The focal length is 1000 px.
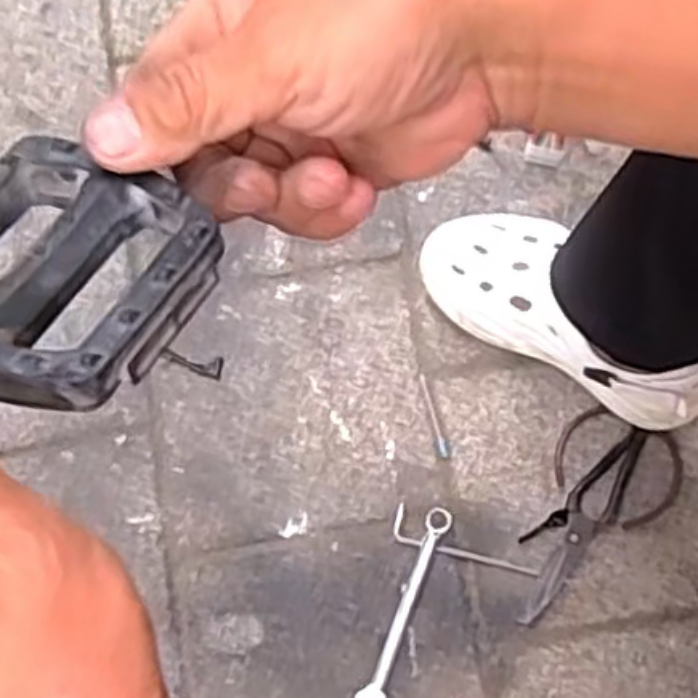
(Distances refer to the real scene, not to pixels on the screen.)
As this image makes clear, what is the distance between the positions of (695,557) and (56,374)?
72.3cm

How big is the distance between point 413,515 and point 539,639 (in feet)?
0.501

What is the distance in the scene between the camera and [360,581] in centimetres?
86.8

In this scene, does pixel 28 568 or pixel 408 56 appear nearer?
pixel 28 568

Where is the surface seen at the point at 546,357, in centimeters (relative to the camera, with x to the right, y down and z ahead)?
(17.7, 0.8, 89.3)

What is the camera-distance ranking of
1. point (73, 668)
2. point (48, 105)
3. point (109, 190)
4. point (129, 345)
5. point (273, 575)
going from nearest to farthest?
1. point (73, 668)
2. point (129, 345)
3. point (109, 190)
4. point (273, 575)
5. point (48, 105)

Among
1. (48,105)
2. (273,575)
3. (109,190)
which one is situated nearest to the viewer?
(109,190)

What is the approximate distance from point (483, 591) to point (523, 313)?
24.4 centimetres

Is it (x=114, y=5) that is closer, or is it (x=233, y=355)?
(x=233, y=355)

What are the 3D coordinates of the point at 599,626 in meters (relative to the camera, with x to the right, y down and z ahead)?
(0.217, 0.241, 0.849)

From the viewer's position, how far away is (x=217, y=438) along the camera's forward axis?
91.2 cm

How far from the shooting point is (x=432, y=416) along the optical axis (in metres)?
0.911

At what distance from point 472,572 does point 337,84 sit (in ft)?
2.063

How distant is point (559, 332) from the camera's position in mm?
850

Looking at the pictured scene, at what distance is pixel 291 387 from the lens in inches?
36.41

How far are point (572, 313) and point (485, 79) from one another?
1.619ft

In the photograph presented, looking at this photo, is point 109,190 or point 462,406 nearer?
point 109,190

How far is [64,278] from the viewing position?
12.30 inches

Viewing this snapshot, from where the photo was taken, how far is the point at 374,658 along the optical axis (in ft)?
2.773

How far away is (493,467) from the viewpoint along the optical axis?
35.24 inches

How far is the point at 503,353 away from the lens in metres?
0.925

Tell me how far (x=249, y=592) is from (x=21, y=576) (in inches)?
24.72

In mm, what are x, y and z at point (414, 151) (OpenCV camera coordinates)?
(23, -69, 357)
